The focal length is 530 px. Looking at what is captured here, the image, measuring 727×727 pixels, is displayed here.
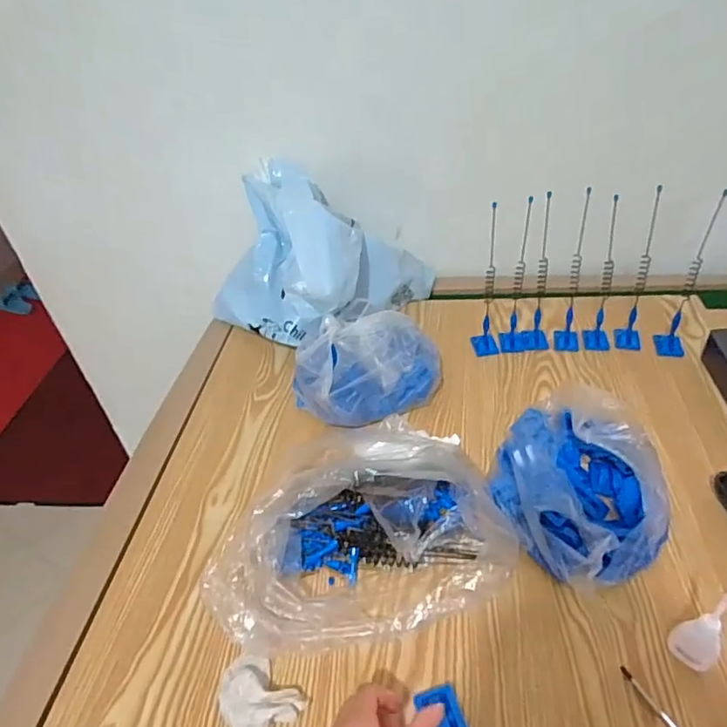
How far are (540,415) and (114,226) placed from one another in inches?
39.74

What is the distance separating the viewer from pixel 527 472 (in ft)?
1.901

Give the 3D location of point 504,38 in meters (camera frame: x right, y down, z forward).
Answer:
(0.334, -0.771, 1.269)

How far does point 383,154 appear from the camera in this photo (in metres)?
1.375

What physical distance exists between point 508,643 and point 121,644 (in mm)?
368

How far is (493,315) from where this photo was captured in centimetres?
86.2

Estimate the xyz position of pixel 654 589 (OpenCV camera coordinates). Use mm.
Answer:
(279, 217, 514)

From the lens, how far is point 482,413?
70.8cm

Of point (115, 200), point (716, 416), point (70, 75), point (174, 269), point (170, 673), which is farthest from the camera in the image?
point (174, 269)

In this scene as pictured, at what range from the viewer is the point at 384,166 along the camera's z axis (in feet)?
4.568

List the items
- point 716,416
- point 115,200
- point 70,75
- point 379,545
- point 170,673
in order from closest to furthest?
point 170,673
point 379,545
point 716,416
point 70,75
point 115,200

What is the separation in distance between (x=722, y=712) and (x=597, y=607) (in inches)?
4.46

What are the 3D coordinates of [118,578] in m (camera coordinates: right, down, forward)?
(-0.261, 0.229, 0.571)

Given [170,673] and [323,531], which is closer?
[170,673]

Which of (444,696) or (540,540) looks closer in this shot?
(444,696)

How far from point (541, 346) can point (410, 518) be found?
40.3 centimetres

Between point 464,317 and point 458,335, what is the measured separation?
0.148ft

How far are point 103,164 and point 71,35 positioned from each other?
23.2 cm

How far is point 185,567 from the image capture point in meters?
0.573

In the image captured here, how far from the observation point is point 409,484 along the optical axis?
481 mm

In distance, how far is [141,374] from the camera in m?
1.314

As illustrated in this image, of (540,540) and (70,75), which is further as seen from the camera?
(70,75)

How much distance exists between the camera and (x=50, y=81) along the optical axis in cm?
101.9
